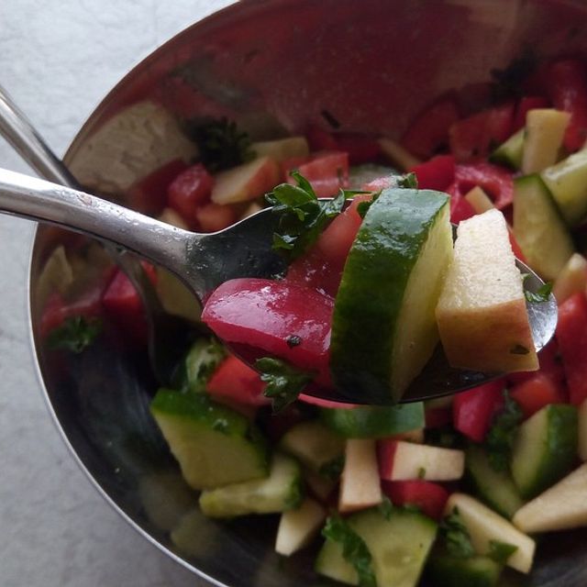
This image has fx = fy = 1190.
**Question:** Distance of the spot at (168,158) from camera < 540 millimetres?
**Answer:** yes

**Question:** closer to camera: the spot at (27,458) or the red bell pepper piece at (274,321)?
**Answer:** the red bell pepper piece at (274,321)

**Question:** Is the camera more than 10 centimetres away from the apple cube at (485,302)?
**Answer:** yes

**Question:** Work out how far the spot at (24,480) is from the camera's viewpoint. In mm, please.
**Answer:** 255 millimetres

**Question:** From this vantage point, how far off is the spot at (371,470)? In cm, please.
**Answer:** 24.8 centimetres

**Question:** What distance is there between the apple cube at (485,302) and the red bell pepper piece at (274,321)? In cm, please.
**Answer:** 3.6 centimetres

